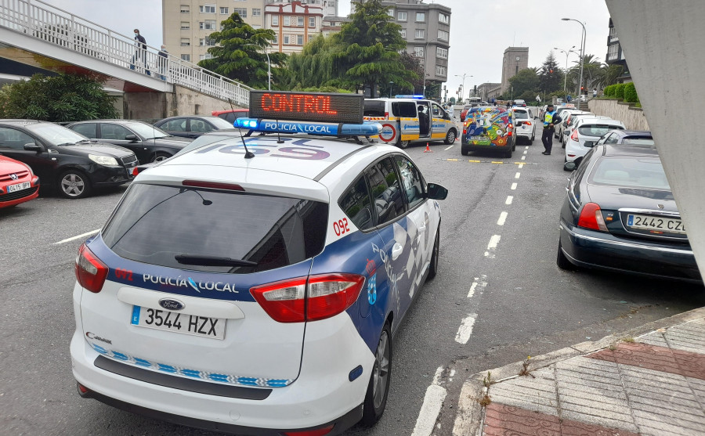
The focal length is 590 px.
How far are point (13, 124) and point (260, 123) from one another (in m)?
8.79

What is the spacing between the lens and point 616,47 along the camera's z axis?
67.6 m

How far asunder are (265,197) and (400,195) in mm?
1758

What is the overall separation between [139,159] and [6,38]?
9097 millimetres

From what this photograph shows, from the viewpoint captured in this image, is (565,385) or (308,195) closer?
(308,195)

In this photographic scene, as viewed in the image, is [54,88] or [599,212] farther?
[54,88]

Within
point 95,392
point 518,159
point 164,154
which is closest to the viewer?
point 95,392

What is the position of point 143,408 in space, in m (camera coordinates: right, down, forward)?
(-1.06, 0.97, 3.02)

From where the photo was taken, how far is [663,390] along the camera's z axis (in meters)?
4.04

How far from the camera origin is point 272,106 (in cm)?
514

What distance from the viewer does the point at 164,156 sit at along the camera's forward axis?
44.9ft

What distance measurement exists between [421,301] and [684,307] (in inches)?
104

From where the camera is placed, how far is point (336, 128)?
191 inches

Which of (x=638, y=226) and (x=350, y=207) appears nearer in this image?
(x=350, y=207)

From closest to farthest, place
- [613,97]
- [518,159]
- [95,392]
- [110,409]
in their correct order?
[95,392] < [110,409] < [518,159] < [613,97]

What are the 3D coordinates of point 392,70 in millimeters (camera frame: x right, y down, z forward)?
(3443, -12819, 51656)

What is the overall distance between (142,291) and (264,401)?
82cm

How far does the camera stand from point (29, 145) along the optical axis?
1127 centimetres

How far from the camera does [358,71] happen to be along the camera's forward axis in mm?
51375

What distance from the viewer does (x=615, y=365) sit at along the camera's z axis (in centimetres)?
439

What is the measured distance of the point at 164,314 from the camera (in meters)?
2.98

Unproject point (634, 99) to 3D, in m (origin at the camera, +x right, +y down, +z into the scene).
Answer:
(15.02, -6.33, 31.56)

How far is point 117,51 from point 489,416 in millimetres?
23722
